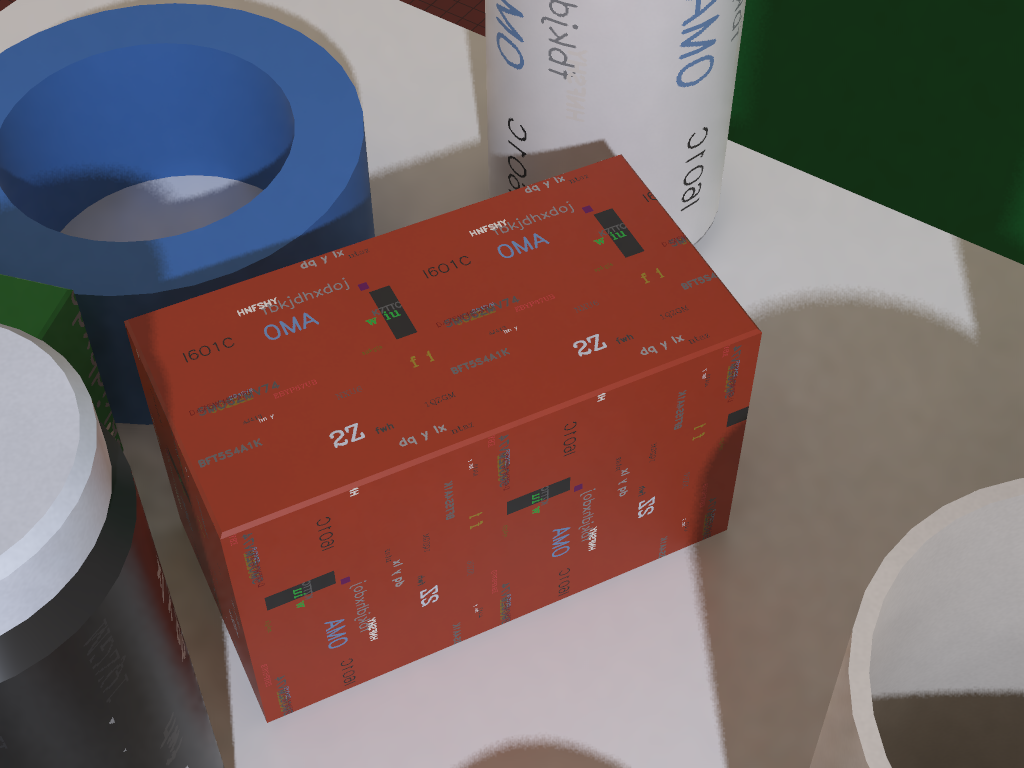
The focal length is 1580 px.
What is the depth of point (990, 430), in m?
0.40
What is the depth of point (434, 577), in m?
0.34
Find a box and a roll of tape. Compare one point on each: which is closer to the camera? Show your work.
Box: pixel (447, 425), depth ≈ 30.9 cm
Roll of tape: pixel (164, 122), depth ≈ 44.7 cm
Compare the depths: 30.9 < 44.7
Closer: box
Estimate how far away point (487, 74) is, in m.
0.41
